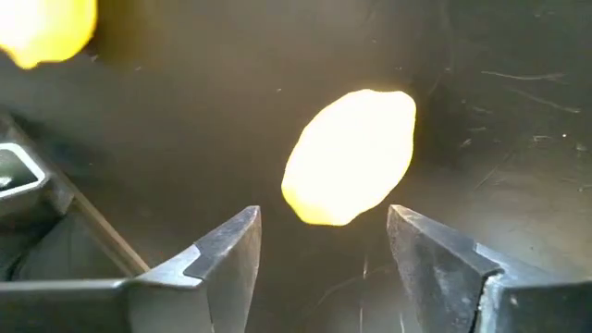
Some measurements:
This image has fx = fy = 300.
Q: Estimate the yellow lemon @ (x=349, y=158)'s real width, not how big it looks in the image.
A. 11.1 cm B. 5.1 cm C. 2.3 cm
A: B.
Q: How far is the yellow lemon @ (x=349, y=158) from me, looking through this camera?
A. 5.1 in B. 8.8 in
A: A.
